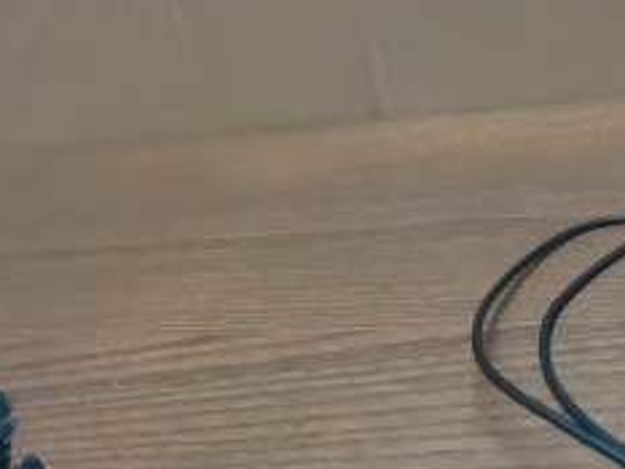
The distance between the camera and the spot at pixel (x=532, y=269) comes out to 0.442 metres.
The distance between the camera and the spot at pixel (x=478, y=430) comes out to 0.357 metres.
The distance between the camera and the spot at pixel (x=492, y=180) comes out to 0.532 metres.
